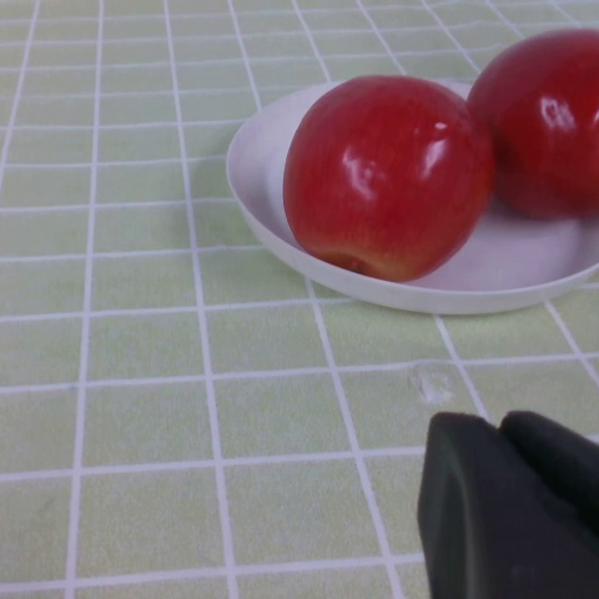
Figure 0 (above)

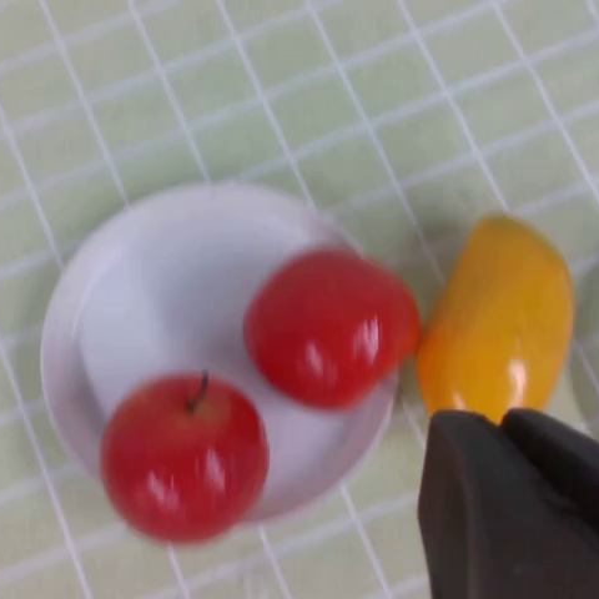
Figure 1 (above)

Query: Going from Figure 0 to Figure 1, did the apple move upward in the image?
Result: no
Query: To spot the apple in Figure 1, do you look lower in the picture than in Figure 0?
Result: yes
